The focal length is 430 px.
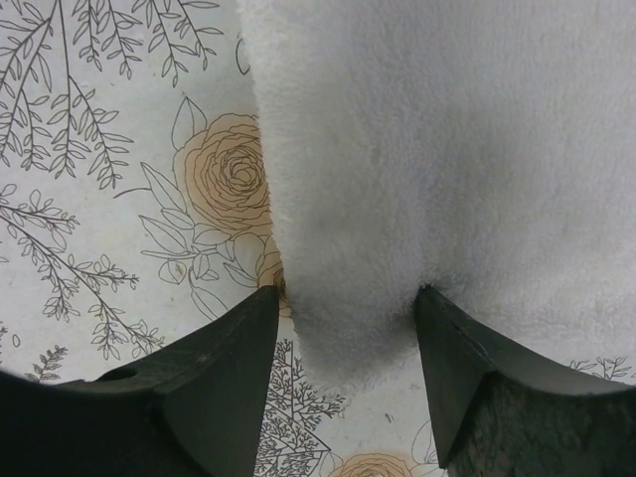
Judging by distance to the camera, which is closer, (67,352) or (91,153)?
(91,153)

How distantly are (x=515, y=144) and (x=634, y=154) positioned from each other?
3.6cm

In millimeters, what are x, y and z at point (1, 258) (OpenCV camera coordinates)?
(-103, 7, 147)

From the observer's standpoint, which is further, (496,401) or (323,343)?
(323,343)

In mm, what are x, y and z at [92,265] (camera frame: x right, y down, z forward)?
(-75, 9, 149)

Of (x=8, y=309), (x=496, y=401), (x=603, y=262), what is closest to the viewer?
(x=496, y=401)

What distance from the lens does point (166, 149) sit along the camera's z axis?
136 mm

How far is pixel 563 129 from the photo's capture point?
119 mm

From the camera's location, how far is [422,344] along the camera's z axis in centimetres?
13.1

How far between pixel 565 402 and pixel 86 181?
14.1 centimetres

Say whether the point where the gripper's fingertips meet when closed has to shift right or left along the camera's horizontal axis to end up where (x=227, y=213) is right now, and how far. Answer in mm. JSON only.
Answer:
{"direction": "left", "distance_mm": 39}

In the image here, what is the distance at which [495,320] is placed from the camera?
143mm

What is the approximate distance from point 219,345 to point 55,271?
0.089 meters

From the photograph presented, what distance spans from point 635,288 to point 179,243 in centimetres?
15.4

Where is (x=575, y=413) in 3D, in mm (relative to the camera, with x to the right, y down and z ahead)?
(27, 19, 43)

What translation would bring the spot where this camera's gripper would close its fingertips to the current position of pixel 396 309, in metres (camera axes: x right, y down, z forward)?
(0.018, 0.006, 0.002)

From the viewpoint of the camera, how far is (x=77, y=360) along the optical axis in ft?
0.532

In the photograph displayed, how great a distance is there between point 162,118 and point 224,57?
0.026 metres

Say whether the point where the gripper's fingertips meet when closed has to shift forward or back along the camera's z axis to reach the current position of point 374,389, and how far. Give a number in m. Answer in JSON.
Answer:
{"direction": "forward", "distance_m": 0.022}

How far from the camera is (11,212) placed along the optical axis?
0.142 metres

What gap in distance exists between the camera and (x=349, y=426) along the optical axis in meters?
0.178

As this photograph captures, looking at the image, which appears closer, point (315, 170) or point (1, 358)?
point (315, 170)

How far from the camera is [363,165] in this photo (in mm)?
131

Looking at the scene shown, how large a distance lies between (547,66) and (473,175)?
3.5 centimetres

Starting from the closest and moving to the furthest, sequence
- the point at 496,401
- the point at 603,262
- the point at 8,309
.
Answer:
the point at 496,401
the point at 603,262
the point at 8,309

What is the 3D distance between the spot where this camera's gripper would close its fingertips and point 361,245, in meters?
0.019

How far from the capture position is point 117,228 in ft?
0.475
